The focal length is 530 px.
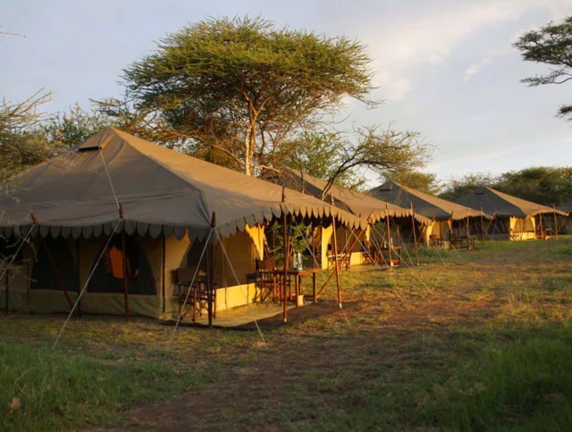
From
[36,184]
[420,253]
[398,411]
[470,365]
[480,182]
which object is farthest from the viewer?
[480,182]

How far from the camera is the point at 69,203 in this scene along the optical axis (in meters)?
9.07

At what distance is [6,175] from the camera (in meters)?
6.29

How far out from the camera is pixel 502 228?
3584 centimetres

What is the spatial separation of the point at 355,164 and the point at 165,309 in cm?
987

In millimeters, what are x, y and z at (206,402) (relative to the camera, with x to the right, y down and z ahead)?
(-692, 1613, 4594)

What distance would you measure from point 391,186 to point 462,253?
689cm

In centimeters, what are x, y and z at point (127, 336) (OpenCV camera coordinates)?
(-217, 165, 728)

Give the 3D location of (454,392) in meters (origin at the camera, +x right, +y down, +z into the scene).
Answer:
(1.30, 1.36, 4.10)

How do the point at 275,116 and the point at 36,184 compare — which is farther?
the point at 275,116

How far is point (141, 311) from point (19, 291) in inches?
105

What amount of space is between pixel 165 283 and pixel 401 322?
3.82 m

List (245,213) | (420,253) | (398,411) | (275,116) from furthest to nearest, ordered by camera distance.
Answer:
(420,253)
(275,116)
(245,213)
(398,411)

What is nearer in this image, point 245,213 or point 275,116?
point 245,213

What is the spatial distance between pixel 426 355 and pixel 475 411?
2.08 meters

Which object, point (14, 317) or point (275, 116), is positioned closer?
point (14, 317)

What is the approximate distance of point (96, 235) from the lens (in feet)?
25.7

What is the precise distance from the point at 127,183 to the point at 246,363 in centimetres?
472

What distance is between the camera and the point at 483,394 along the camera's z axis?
12.7 feet

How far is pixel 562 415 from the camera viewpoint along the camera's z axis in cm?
327

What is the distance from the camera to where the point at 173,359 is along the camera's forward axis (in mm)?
6078

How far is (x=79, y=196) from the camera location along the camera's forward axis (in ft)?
30.3

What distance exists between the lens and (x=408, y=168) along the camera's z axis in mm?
16594
